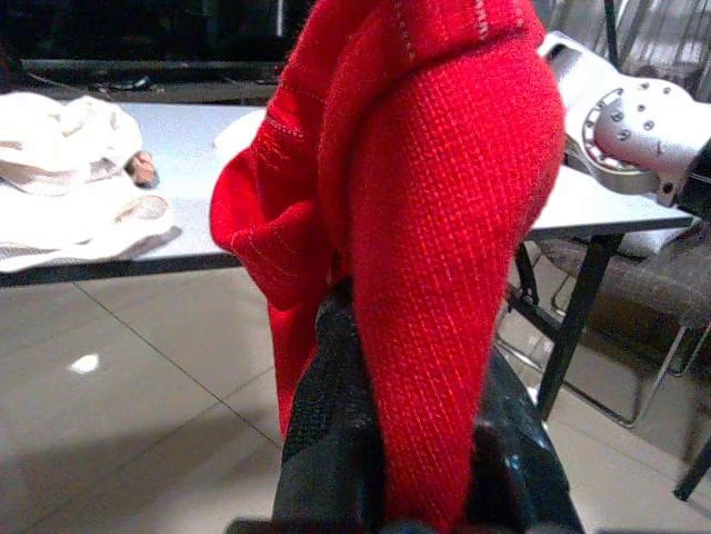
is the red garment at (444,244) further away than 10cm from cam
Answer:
No.
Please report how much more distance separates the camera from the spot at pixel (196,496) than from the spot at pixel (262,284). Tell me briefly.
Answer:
Around 79.4cm deeper.
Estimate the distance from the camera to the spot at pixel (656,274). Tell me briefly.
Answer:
Close to 110.7cm.
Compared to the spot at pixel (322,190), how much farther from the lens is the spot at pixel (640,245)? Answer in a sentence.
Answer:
The spot at pixel (640,245) is farther by 104.2cm.
